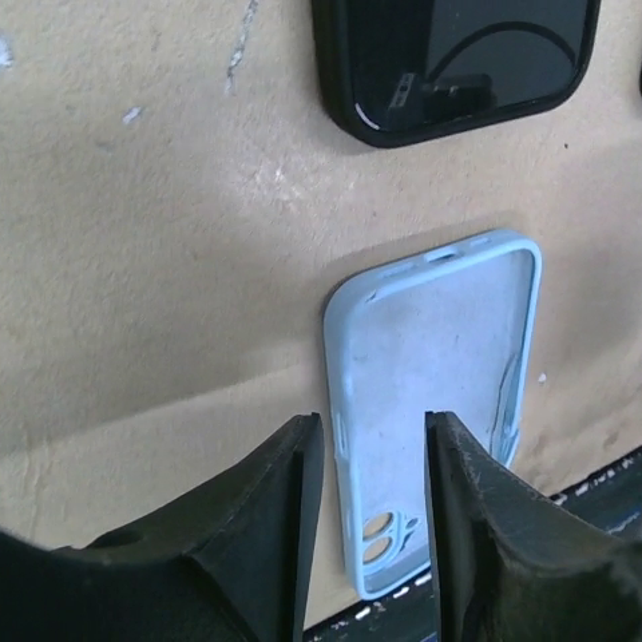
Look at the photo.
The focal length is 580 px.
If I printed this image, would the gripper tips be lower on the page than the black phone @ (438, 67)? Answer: Yes.
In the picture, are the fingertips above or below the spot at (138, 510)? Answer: In the picture, the fingertips are above the spot at (138, 510).
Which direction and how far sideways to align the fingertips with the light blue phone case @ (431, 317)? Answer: Approximately 16 mm right.
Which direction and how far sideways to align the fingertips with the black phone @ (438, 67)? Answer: Approximately 15 mm right.
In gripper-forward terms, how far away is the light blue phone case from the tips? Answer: Estimated 45 mm.
